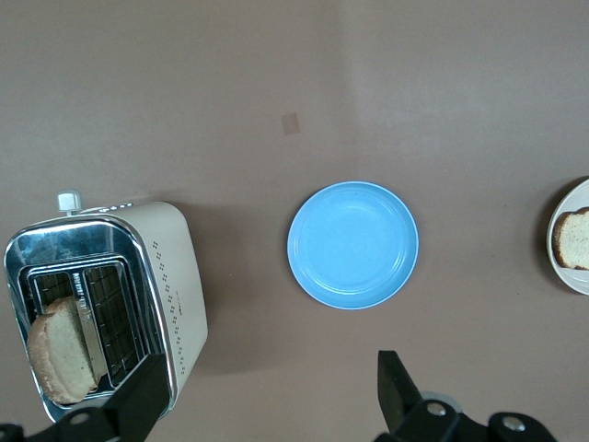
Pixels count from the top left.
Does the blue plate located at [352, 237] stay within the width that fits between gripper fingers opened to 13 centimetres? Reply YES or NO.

NO.

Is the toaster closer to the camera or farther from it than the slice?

Closer.

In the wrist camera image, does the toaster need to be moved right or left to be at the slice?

Right.

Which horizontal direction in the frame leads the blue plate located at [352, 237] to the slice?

Right.

